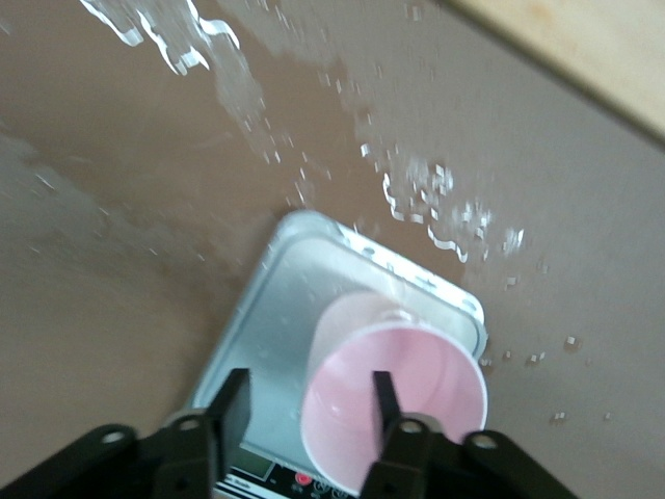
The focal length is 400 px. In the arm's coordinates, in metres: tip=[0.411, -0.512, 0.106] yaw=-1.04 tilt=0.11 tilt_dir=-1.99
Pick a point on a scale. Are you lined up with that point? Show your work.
Scale: pixel (311, 303)
Going straight down, the gripper lands at: (310, 376)
Gap right in the picture ≈ 0.001 m
Gap up in the picture ≈ 0.021 m
Picture right, in the arm's axes = (cos(yaw), sin(yaw)) = (cos(-1.04), sin(-1.04)) = (0.506, -0.862)
Picture up, in the arm's axes = (-sin(yaw), cos(yaw)) = (0.862, 0.506)
Move = gap right · picture right + gap up · picture up = 0.001 · (0.506, -0.862) + 0.021 · (0.862, 0.506) = (0.019, 0.010) m
New position = tip + move = (0.411, -0.512) + (0.019, 0.010) = (0.430, -0.502) m
Distance to move = √(0.019² + 0.010²) = 0.021 m
Lined up (within 0.02 m)? 0.021 ≥ 0.02, so no
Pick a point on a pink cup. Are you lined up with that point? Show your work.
Pink cup: pixel (434, 379)
Going straight down, the gripper lands at: (310, 376)
Gap right in the picture ≈ 0.070 m
Gap up in the picture ≈ -0.021 m
Picture right, in the arm's axes = (cos(yaw), sin(yaw)) = (cos(-1.04), sin(-1.04)) = (0.506, -0.862)
Picture up, in the arm's axes = (-sin(yaw), cos(yaw)) = (0.862, 0.506)
Move = gap right · picture right + gap up · picture up = 0.070 · (0.506, -0.862) + (-0.021) · (0.862, 0.506) = (0.017, -0.071) m
New position = tip + move = (0.411, -0.512) + (0.017, -0.071) = (0.428, -0.583) m
Distance to move = √(0.017² + (-0.071)²) = 0.073 m
Lined up (within 0.02 m)? 0.073 ≥ 0.02, so no
